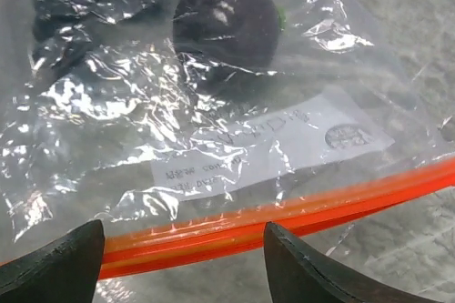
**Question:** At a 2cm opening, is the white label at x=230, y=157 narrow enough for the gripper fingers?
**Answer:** No.

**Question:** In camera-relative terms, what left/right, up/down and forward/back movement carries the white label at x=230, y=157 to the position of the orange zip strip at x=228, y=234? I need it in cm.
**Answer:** 0.9 to the left, then 4.0 down, then 8.6 back

